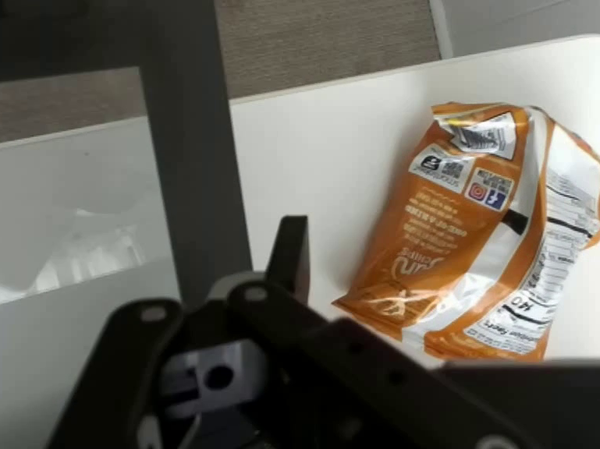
Query: From which side should air be blown at the orange packet at (x=457, y=231) to move it away from the photo's middle, right or left?
A. right B. left
Result: B
Query: Suppose the photo fades out column by column, beginning on the right. Is the orange packet at (x=457, y=231) gone before the middle of the picture?
A. yes B. no
Result: A
